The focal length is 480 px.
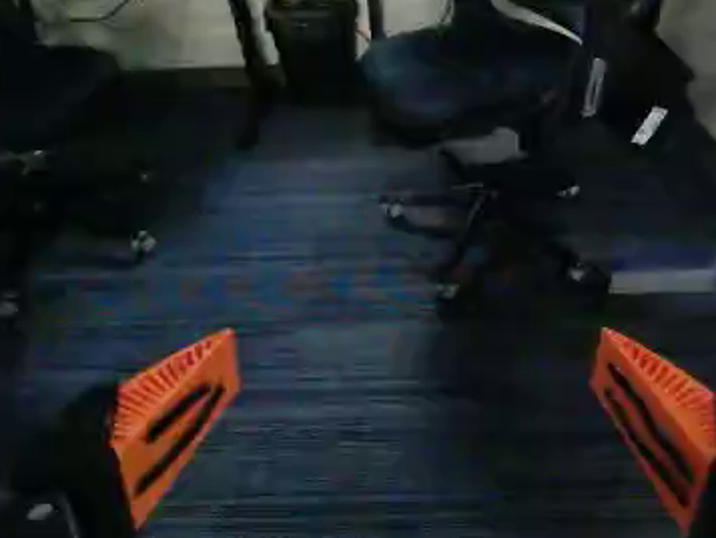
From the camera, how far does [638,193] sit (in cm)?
150.1

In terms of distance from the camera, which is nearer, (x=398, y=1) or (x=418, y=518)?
(x=418, y=518)

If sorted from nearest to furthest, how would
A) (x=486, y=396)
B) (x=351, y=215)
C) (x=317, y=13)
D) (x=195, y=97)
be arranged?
(x=486, y=396), (x=351, y=215), (x=317, y=13), (x=195, y=97)

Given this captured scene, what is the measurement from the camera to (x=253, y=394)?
1.164 metres

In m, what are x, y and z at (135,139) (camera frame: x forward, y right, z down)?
(2.049, -0.916, -0.541)

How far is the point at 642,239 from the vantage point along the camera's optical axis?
1351 mm

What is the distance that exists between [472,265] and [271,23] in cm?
131.3

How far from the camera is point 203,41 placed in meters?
2.244

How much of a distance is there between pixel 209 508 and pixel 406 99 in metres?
0.913

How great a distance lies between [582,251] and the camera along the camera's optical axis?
52.60 inches

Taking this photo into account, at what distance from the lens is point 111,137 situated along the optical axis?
6.832 feet

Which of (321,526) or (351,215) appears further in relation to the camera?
(351,215)

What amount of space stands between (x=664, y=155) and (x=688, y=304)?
733mm

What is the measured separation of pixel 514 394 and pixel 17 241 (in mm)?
1533

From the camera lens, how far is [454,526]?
916 millimetres

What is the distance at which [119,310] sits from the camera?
4.590 ft

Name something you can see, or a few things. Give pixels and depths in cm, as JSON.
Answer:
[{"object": "black bin", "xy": [313, 47], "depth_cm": 195.0}]

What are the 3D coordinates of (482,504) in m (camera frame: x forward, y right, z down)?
(0.934, 0.241, 0.452)
